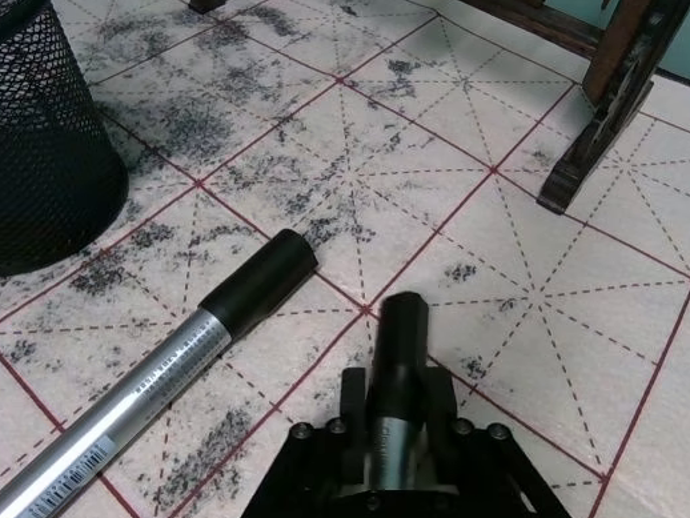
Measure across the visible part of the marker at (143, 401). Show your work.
Real size: about 1.6 cm
Edge pixels: (122, 379), (156, 414)
Size in pixels = sqrt((156 - 122)^2 + (414 - 379)^2) = 49 px
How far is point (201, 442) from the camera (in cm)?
17.5
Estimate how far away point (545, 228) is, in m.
0.240
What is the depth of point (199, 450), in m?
0.173
